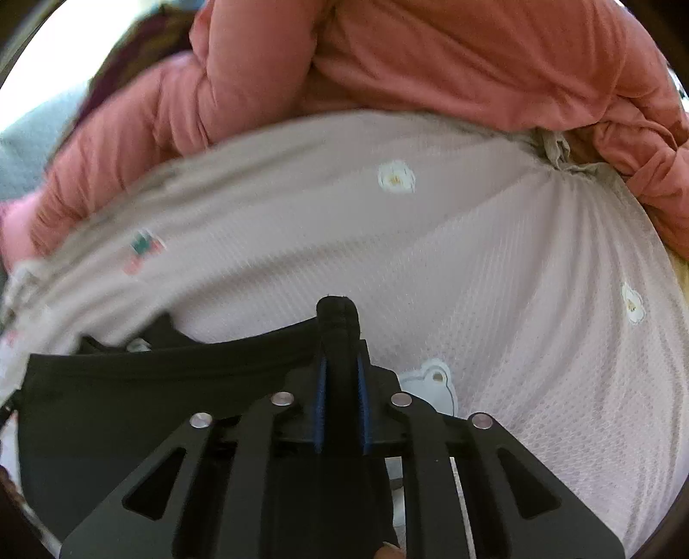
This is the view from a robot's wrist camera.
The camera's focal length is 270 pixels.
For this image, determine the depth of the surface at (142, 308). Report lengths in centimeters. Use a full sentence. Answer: From the lens, the surface at (142, 308) is about 17.5 centimeters away.
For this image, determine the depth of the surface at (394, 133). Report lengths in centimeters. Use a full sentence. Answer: From the lens, the surface at (394, 133) is about 24.6 centimeters away.
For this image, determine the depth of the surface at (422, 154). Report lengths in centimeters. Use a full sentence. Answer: From the lens, the surface at (422, 154) is about 22.9 centimeters away.
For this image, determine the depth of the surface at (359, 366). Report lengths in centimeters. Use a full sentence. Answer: From the lens, the surface at (359, 366) is about 9.9 centimeters away.
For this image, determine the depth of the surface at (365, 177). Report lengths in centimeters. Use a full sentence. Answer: From the lens, the surface at (365, 177) is about 22.5 centimeters away.
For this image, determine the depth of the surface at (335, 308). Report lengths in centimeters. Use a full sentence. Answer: From the lens, the surface at (335, 308) is about 11.8 centimeters away.
